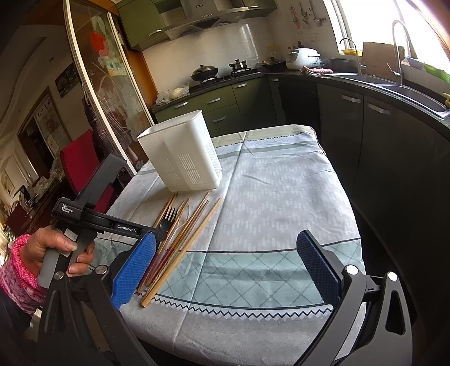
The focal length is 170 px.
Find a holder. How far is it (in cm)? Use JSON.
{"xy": [179, 151], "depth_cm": 32.0}
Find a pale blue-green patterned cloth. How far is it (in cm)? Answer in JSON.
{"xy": [281, 197], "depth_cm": 29.6}
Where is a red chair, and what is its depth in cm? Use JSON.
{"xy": [81, 166], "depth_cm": 86.7}
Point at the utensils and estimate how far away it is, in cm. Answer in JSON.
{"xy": [179, 236], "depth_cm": 29.2}
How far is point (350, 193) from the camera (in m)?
0.885
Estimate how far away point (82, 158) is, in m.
0.879
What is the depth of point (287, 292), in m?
0.172
